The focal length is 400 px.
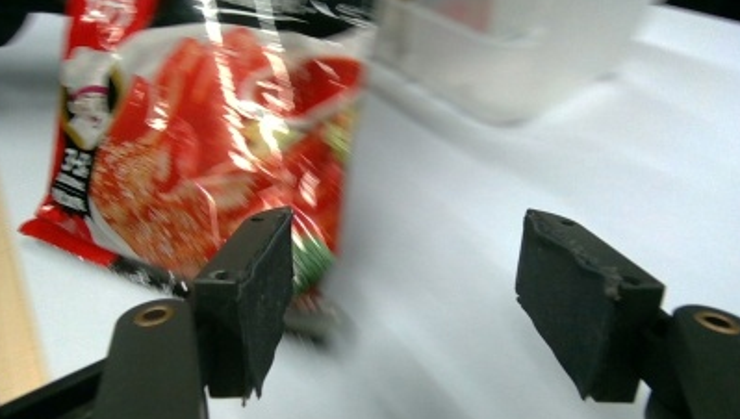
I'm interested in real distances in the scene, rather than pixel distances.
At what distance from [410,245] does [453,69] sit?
4.48 inches

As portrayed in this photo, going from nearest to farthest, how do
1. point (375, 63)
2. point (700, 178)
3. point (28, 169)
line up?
point (700, 178) < point (28, 169) < point (375, 63)

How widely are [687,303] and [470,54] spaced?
149mm

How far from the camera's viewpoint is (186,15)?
16.3cm

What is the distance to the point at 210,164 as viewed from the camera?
0.497 ft

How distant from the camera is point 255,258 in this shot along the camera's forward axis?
0.075 m

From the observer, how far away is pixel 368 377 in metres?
0.138

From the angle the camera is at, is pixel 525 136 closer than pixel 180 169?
No

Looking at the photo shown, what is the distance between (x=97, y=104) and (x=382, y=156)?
0.133 metres

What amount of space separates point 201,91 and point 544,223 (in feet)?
0.438

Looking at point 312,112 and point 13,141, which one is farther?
point 13,141

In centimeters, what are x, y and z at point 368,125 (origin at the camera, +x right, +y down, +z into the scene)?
(-0.1, -5.1, 24.2)

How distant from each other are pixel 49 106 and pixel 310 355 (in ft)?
0.885

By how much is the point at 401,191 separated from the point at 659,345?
5.63 inches

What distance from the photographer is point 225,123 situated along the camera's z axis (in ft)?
0.503

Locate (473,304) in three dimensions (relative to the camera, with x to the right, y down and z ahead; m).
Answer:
(0.040, 0.037, 0.156)

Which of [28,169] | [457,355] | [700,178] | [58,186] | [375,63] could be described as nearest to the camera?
[457,355]

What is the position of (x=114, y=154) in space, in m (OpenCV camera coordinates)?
(-0.104, -0.022, 0.161)

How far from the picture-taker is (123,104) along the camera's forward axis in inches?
6.38

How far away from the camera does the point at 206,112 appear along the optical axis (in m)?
0.155

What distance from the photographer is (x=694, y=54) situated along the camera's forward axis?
0.293 m

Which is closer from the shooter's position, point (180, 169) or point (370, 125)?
point (180, 169)

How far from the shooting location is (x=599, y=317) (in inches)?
2.79
